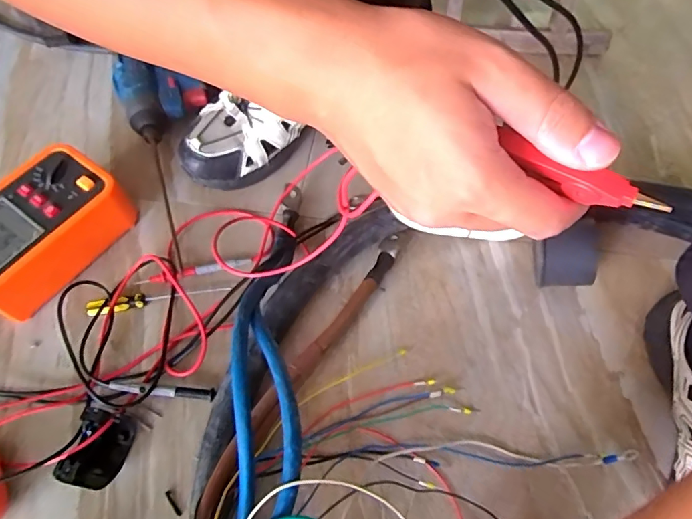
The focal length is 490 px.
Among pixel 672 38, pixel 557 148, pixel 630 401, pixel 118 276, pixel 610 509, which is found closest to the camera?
pixel 557 148

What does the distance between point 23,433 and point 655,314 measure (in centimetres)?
59.1

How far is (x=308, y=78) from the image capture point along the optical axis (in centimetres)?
20.1

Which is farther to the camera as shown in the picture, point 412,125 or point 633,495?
point 633,495

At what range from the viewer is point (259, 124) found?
1.708 feet

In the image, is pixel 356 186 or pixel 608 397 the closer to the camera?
pixel 608 397

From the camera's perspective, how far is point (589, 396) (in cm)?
43.8

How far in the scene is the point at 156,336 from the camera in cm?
48.0

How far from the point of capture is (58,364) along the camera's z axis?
46.8 cm

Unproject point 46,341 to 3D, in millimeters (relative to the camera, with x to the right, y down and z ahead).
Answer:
(-289, 79, 481)

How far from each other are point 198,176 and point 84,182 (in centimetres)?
10.8

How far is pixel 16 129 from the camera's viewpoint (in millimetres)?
623

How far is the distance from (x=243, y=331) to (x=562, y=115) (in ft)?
0.90

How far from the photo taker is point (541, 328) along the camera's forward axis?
0.47 m

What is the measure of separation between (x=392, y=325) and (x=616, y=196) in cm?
30.7

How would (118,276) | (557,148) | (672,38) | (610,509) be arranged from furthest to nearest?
(672,38) > (118,276) > (610,509) > (557,148)

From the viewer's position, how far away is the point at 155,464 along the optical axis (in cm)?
42.1

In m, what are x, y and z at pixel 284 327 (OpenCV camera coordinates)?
(-0.057, 0.063, 0.456)

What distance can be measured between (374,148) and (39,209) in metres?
0.41

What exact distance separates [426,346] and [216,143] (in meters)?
0.30

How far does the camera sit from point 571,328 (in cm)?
46.8

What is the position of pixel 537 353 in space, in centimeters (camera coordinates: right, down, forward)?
(18.3, 9.0, 45.8)
